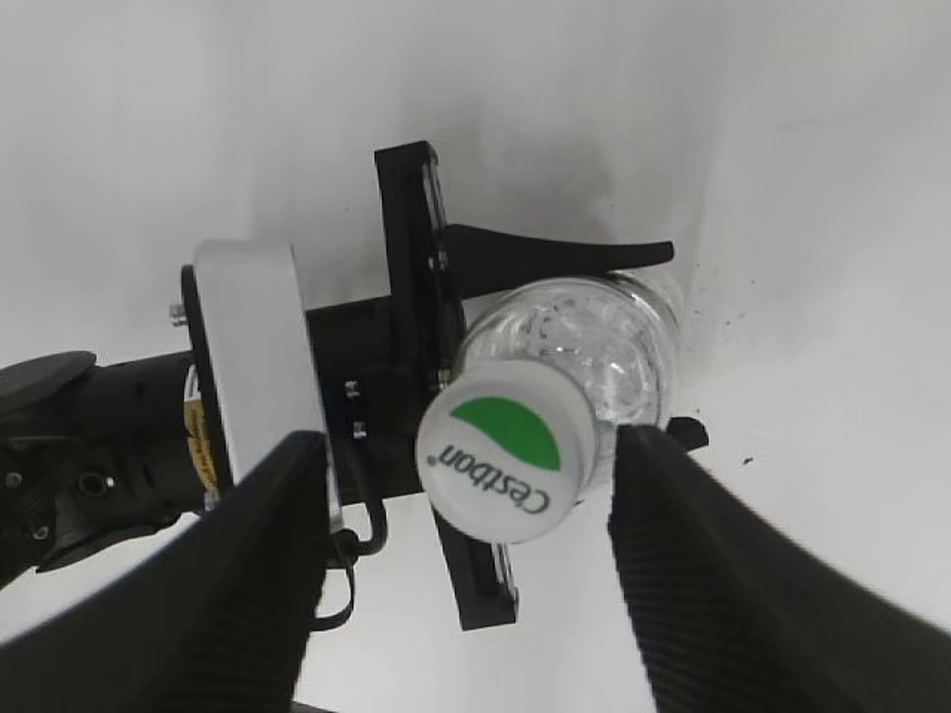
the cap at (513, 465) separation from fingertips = 0.8cm
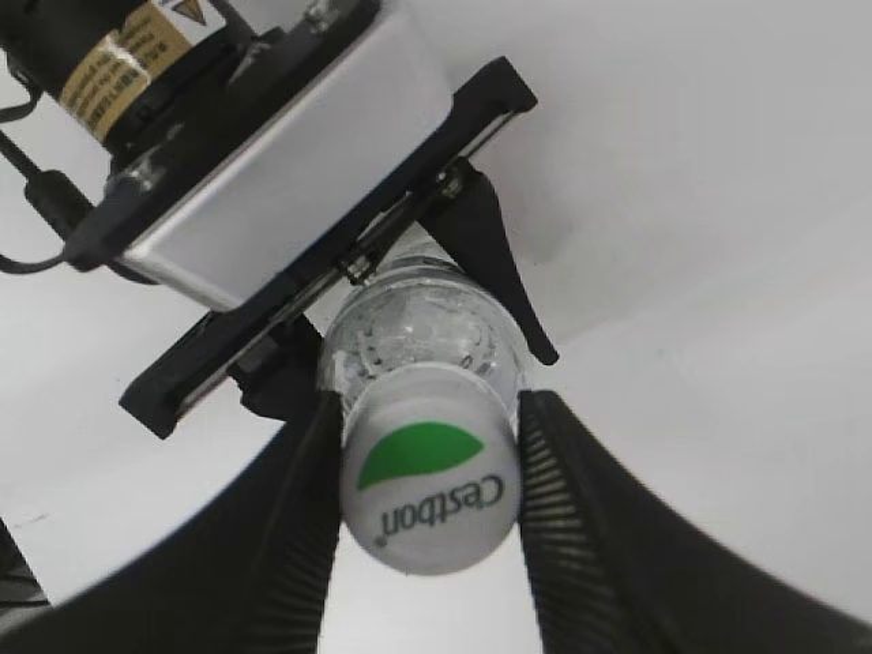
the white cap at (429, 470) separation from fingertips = 1.8cm
